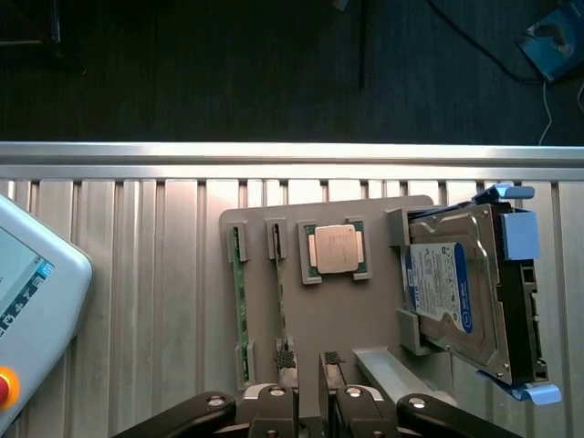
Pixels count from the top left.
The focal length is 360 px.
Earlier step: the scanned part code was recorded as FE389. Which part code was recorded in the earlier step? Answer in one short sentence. The recorded part code was FE389.
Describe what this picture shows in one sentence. A robot gripper is positioned over a grey plate holding computer parts, including a processor, memory modules and a hard drive, on a ribbed metal table.
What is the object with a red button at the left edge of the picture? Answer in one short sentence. It is a light-coloured handheld control device with a screen, which looks like a robot teach pendant.
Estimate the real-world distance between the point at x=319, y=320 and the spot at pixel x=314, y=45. 46.4 in
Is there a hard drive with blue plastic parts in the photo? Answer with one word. Yes
